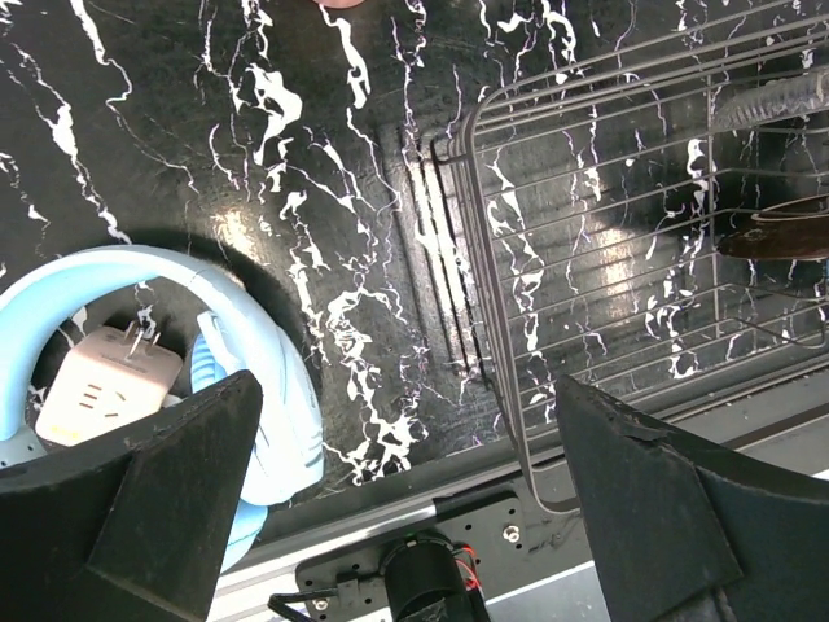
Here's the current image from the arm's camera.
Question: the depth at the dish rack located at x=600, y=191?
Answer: Looks like 0.377 metres.

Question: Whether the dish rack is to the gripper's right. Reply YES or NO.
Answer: YES

